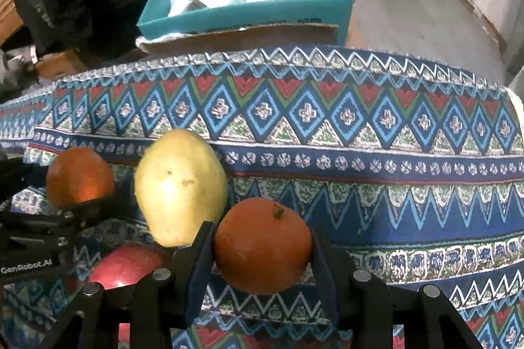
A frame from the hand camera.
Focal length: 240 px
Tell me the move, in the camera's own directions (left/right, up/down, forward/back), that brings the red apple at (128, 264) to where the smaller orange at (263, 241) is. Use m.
right 0.081 meters / up 0.028 meters / back 0.025 meters
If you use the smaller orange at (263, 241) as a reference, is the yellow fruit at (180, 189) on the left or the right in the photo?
left
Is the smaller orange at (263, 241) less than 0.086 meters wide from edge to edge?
yes
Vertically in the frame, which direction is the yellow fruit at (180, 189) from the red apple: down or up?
up
